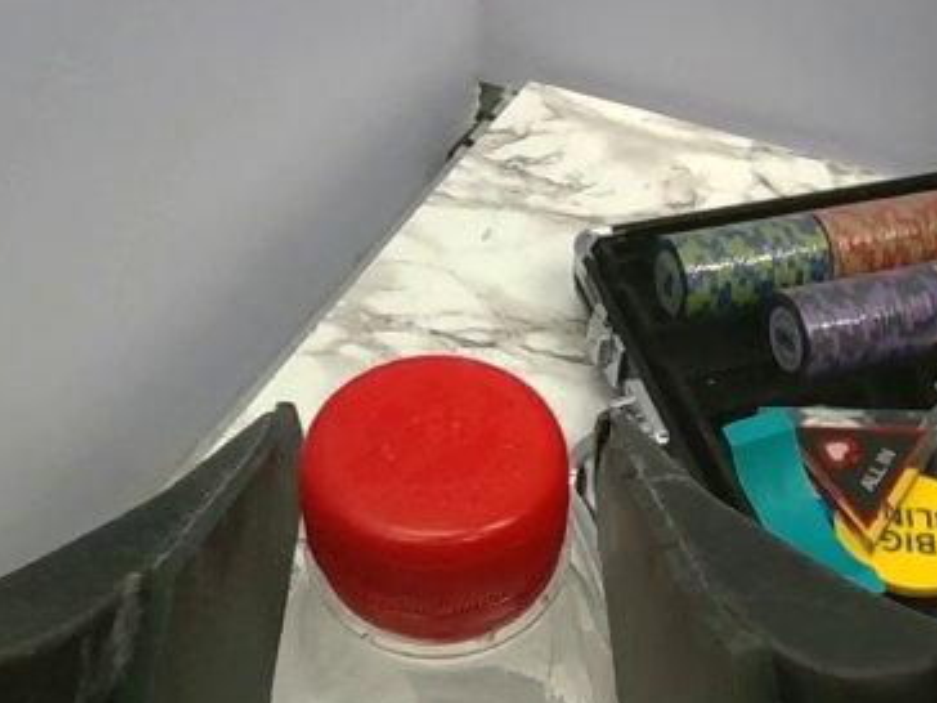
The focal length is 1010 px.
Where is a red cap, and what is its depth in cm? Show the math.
Pixel: (436, 459)
Endpoints: (435, 356), (435, 639)
Span in pixels = 639 - 356 = 283 px
Actual span: about 3.9 cm
Distance from the camera = focal length * actual span / span in pixels = 1010 * 3.9 / 283 = 13.9 cm
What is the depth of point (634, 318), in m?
0.403
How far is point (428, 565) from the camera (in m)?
0.122
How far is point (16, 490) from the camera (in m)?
0.356
